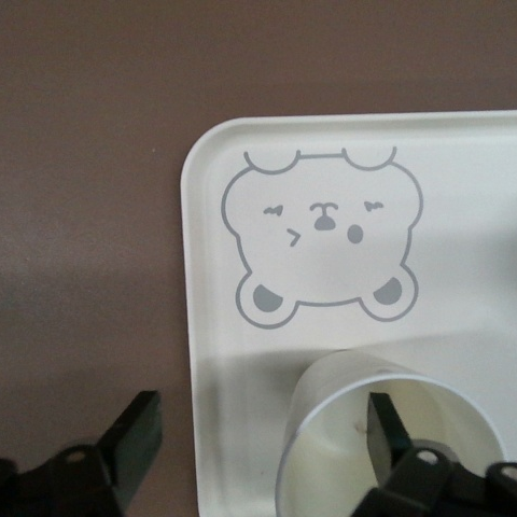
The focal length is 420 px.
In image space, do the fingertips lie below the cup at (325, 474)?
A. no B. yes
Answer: A. no
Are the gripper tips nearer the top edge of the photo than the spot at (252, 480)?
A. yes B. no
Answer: A. yes
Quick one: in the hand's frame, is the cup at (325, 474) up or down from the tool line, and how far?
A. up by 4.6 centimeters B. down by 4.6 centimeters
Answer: B. down by 4.6 centimeters
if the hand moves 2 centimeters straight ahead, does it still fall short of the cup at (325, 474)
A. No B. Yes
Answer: B. Yes
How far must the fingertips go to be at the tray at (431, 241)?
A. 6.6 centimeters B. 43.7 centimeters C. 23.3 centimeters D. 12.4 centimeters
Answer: D. 12.4 centimeters
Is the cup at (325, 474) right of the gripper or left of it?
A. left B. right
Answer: B. right
